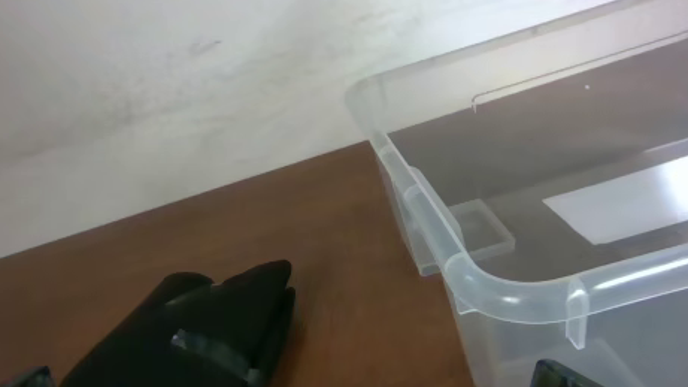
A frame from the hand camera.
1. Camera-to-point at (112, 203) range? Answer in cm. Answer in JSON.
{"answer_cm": 60.1}
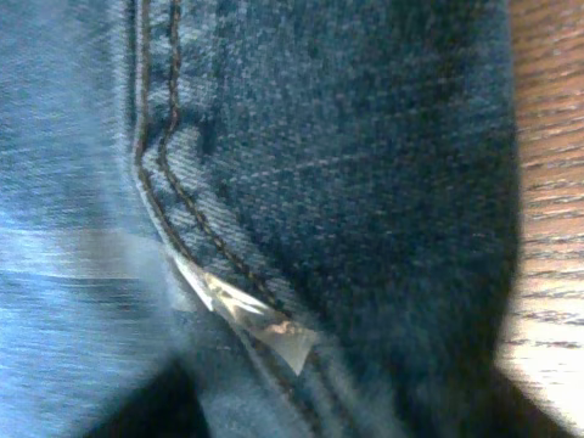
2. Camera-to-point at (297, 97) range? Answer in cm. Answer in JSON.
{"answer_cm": 9.6}
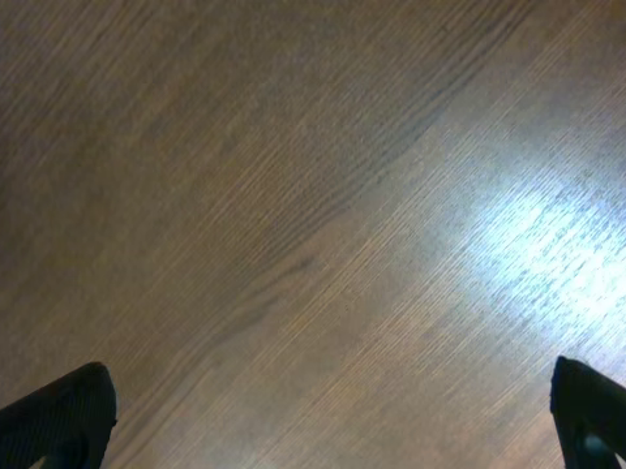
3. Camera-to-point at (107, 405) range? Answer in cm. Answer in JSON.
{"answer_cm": 9.4}
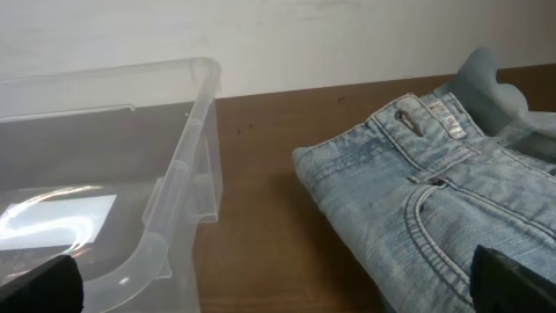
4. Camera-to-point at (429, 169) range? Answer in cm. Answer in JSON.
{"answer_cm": 26.7}
